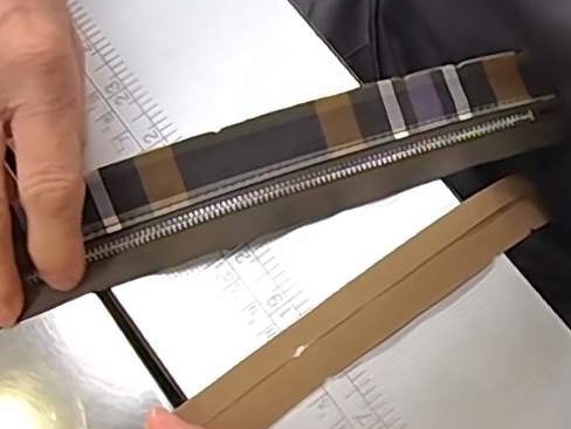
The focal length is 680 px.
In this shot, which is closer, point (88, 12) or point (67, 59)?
point (67, 59)

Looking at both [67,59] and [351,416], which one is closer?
[67,59]

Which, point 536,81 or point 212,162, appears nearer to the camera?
point 212,162

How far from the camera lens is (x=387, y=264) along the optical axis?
0.777 ft

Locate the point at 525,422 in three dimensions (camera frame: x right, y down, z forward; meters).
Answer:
(0.082, 0.071, 0.227)

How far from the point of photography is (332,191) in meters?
0.25

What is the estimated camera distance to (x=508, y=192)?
0.26 metres

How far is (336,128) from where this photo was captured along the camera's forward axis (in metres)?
0.25

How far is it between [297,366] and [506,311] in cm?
7.6

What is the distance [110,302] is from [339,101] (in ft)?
0.36

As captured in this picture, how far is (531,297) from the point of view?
240 mm

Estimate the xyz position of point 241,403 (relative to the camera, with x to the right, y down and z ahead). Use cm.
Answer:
(-1.5, 6.4, 22.6)

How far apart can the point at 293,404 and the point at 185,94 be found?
124 mm

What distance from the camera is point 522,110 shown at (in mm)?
259

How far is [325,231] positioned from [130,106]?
8.8 centimetres

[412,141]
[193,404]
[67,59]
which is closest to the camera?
[67,59]

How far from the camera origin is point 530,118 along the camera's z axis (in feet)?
0.85

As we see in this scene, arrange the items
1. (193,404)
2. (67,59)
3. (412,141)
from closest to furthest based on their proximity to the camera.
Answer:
(67,59) → (193,404) → (412,141)

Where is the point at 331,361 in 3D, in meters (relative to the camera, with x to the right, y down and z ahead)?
(0.016, 0.050, 0.230)

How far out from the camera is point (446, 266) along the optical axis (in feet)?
0.78

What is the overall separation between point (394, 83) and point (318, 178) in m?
0.05

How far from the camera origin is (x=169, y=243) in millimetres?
238

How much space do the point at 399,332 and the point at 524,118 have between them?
95 mm
